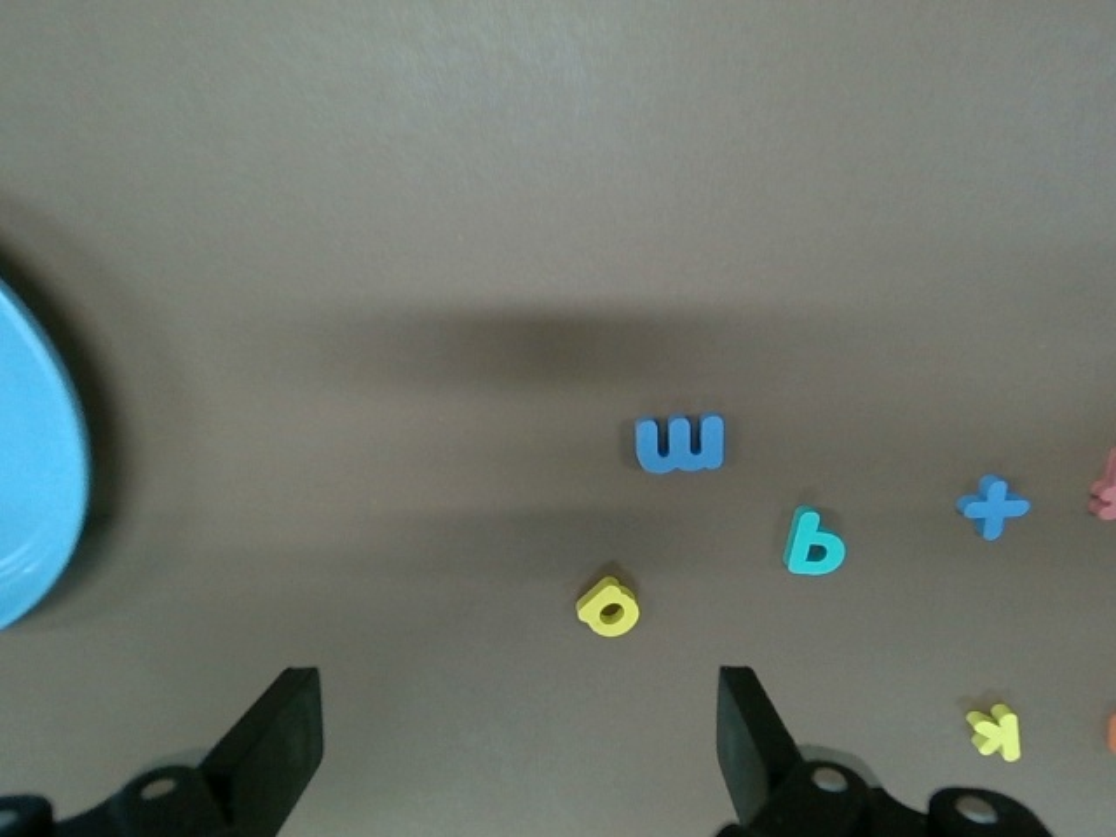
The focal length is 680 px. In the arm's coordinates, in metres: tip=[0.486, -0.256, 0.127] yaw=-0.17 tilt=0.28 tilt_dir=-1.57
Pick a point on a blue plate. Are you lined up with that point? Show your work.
Blue plate: at (44, 443)
Where the gripper would land: (523, 462)
Offset right in the picture ≈ -0.189 m
Offset up in the picture ≈ 0.020 m
Picture right, in the arm's axes = (cos(yaw), sin(yaw)) = (cos(-0.17), sin(-0.17)) = (0.986, -0.169)
Picture up, in the arm's axes = (-sin(yaw), cos(yaw)) = (0.169, 0.986)
Move = offset right * picture right + offset up * picture up = -0.189 * (0.986, -0.169) + 0.020 * (0.169, 0.986) = (-0.183, 0.052) m
New position = tip + move = (0.486, -0.256) + (-0.183, 0.052) = (0.303, -0.204) m
Length of the move = sqrt((-0.183)^2 + 0.052^2) = 0.190 m
Lined up (within 0.02 m)? 0.190 >= 0.02, so no
